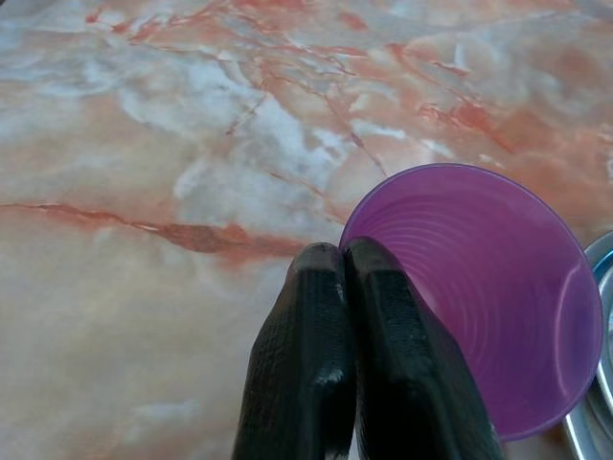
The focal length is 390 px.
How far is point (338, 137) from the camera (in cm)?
24.5
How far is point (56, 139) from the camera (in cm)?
22.5
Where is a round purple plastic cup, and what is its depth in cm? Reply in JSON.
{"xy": [492, 259], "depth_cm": 14.4}
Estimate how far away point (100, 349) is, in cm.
17.1
